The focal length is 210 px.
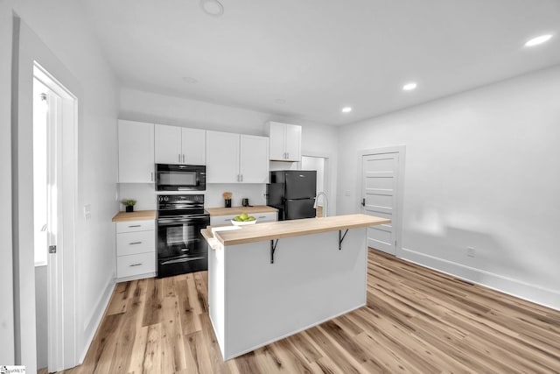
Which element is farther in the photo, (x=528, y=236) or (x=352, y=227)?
(x=528, y=236)

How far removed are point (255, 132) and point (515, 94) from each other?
3876mm

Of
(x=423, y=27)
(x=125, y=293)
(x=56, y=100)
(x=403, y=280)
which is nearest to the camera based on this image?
(x=56, y=100)

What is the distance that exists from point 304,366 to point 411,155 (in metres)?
3.67

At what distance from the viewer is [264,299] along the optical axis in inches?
72.1

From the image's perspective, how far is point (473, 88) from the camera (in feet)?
10.1

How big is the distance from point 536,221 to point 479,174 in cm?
79

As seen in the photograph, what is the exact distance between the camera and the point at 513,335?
2.01m

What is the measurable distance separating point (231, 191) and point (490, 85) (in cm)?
428

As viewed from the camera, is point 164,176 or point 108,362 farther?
point 164,176

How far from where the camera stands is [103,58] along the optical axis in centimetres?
240

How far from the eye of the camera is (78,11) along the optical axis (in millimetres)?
1648

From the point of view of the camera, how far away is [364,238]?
2.44 meters

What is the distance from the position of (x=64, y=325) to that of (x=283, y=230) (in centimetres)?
176

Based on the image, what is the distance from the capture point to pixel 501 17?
5.65 feet

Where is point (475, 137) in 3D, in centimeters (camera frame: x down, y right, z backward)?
(-71, 282, -307)

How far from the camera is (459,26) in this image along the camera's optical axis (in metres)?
1.83

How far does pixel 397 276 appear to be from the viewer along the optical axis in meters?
3.26

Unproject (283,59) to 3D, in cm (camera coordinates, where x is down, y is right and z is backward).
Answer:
(-144, 3, -240)

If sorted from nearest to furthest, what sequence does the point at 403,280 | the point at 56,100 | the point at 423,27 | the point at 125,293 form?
the point at 56,100, the point at 423,27, the point at 125,293, the point at 403,280

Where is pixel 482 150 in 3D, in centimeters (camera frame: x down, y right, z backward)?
(-52, 286, -301)

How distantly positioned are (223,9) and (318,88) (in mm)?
1808
